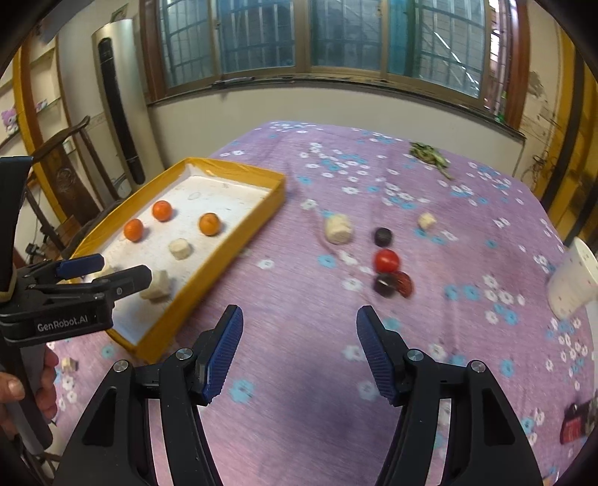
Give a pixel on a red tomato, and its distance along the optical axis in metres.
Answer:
[386, 261], 0.235 metres

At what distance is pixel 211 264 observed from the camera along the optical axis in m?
0.228

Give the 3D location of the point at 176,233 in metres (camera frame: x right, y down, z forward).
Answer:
(-0.177, -0.023, 0.305)

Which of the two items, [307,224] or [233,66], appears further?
[233,66]

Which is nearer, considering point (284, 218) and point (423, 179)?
point (284, 218)

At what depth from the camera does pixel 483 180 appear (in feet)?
1.390

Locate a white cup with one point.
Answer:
(572,284)

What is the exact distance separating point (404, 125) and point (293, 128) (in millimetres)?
799

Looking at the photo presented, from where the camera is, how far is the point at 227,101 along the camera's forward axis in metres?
1.245

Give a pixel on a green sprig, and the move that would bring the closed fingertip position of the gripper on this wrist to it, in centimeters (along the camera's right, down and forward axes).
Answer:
[430,155], offset (32.2, -26.4, 32.6)

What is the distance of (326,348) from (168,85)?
2.241 m

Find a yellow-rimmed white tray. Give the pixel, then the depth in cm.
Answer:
[258, 220], 29.2 cm

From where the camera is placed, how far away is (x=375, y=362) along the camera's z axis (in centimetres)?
8.5

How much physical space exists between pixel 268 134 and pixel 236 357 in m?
0.557

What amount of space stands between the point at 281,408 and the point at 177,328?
12.8cm

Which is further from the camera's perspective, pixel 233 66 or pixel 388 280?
pixel 233 66

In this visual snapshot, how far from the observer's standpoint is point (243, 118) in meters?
1.308

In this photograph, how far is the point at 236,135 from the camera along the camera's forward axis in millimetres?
1421

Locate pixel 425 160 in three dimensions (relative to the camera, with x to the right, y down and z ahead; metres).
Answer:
(0.308, -0.212, 0.460)

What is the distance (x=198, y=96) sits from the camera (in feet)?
4.138

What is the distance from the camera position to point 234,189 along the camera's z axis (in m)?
0.378
